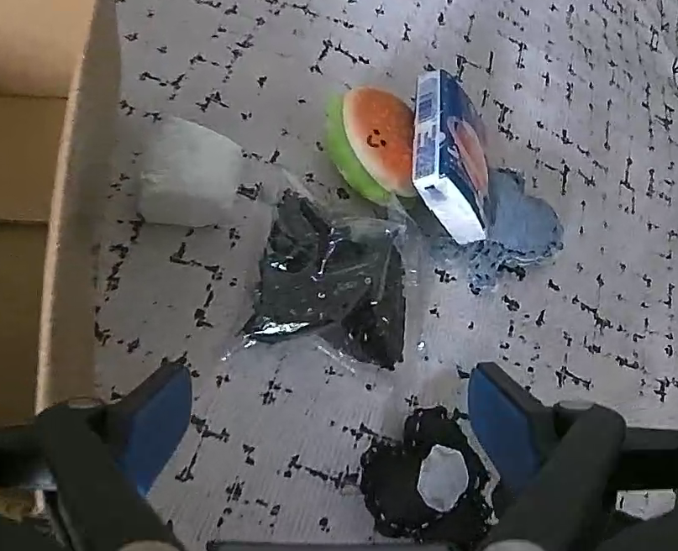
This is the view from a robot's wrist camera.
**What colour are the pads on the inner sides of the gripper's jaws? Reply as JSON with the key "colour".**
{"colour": "blue"}

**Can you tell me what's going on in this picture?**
A gripper with two jaws hovers over a pale, black-flecked surface holding a clear bag of something black, a toy watermelon slice, a small printed box and a few other items, with a cardboard box at the left.

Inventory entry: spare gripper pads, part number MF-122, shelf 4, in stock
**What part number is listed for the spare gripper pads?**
MF-122

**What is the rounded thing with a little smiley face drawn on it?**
A toy watermelon slice

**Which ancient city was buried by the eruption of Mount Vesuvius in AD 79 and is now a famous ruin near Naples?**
Pompeii

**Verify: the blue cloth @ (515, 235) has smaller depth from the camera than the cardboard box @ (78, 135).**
No.

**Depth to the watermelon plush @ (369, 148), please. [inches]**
Approximately 11.0 in.

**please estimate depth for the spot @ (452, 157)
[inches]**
10.5 in, roughly.

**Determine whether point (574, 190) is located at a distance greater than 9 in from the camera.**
Yes.

